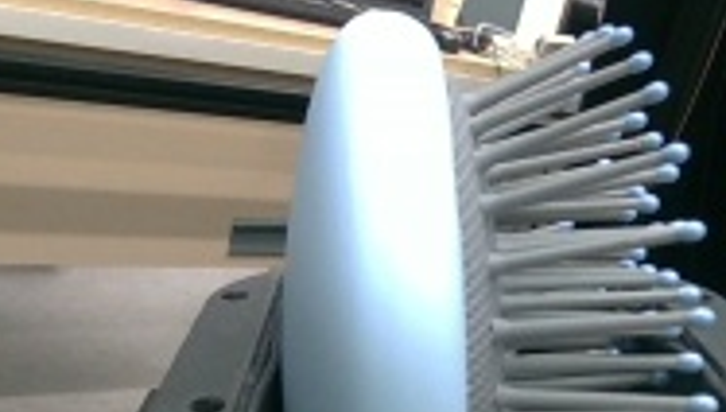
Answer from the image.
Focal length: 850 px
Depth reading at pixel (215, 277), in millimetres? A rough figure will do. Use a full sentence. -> As far as I can tell, pixel (215, 277) is 2165mm from the camera.
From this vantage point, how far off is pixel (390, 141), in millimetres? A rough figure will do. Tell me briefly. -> From the viewpoint of this photo, pixel (390, 141) is 83mm away.
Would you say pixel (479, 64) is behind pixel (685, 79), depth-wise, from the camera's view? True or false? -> True.
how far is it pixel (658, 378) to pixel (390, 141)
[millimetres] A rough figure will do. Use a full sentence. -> The direct distance between pixel (658, 378) and pixel (390, 141) works out to 37mm.
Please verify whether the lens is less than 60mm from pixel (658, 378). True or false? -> False.
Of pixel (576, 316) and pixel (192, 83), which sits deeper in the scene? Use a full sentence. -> Between pixel (576, 316) and pixel (192, 83), the one lying at greater depth is pixel (192, 83).
